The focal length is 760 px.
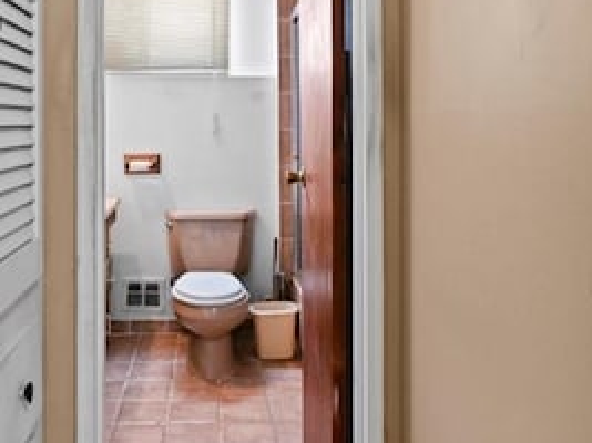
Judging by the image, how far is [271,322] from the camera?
396cm

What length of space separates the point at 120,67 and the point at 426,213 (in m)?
3.12

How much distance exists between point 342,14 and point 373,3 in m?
0.21

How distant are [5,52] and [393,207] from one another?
89 cm

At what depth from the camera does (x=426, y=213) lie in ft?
5.00

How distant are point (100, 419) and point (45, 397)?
13 centimetres

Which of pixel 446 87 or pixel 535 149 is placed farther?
pixel 446 87

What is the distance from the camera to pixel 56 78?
5.26 ft

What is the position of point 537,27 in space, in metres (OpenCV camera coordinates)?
(0.31, -0.25, 0.99)

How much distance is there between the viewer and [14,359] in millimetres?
1412

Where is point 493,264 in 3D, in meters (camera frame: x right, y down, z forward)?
(0.29, 0.06, 1.18)

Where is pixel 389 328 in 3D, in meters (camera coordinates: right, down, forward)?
(0.20, 0.23, 1.76)

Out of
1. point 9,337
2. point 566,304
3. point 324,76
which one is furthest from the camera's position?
point 324,76

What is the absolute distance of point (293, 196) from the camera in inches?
165

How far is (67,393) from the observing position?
170 cm

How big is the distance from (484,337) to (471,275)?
0.34 ft

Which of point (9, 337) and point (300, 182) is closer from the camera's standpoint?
point (9, 337)

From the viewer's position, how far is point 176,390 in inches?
142

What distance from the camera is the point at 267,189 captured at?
14.6 feet

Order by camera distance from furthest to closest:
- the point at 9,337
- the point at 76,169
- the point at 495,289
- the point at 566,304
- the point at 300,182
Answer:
the point at 300,182 > the point at 76,169 > the point at 9,337 > the point at 495,289 > the point at 566,304

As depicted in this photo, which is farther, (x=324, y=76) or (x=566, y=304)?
(x=324, y=76)

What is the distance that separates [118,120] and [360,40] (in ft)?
9.59

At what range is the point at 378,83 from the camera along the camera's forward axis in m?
1.67
